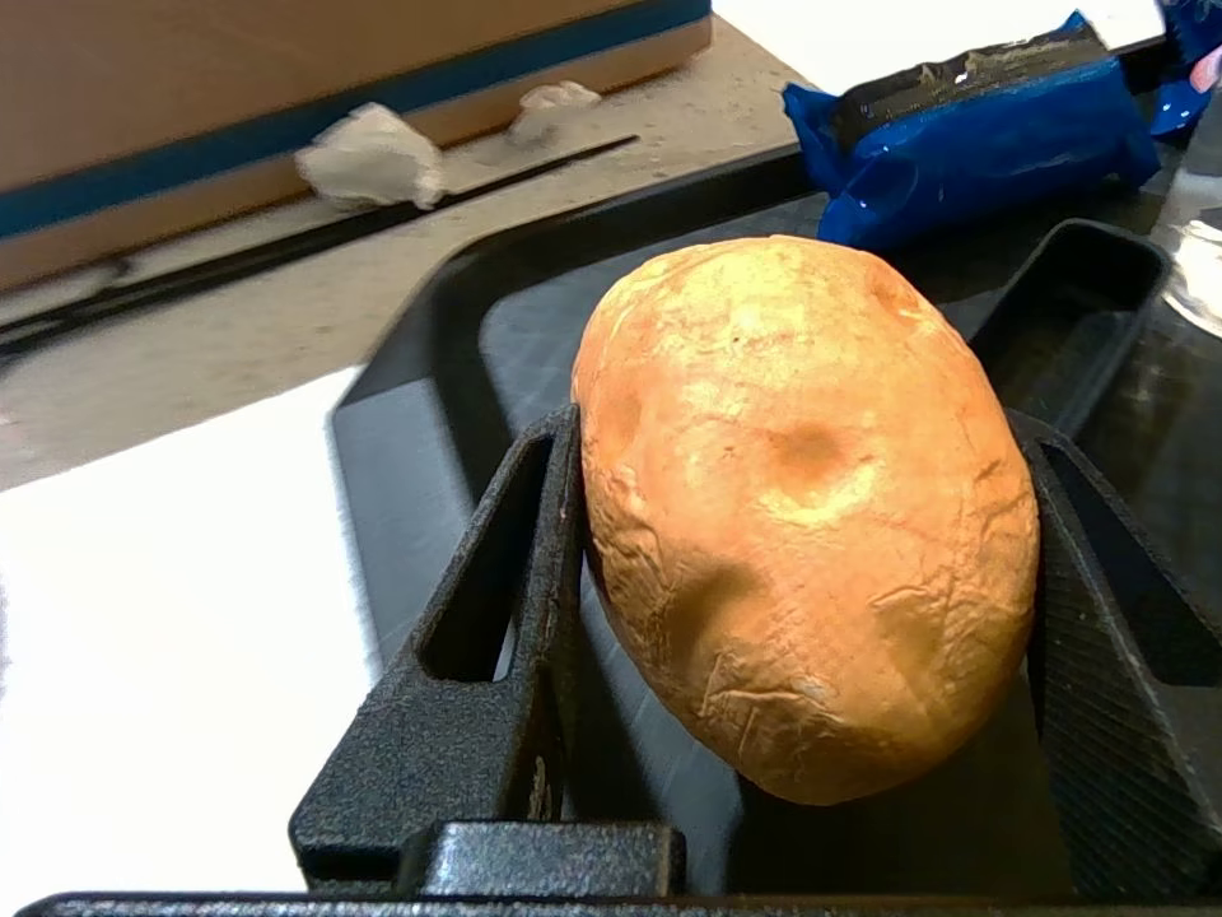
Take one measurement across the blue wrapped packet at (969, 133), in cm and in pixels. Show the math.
Actual size ≈ 9.3 cm
Edge pixels: (810, 175), (1130, 92)
Size in the image = √((1130 − 810)² + (175 − 92)²) = 331 px
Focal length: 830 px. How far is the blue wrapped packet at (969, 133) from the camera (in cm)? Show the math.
Distance = focal length × actual size / size in the image = 830 × 9.3 / 331 = 23.3 cm
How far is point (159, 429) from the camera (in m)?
0.226
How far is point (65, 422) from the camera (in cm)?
23.1
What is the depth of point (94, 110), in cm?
23.8
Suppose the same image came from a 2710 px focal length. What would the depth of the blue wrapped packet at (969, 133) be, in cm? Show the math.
Distance = focal length × actual size / size in the image = 2710 × 9.3 / 331 = 76.1 cm
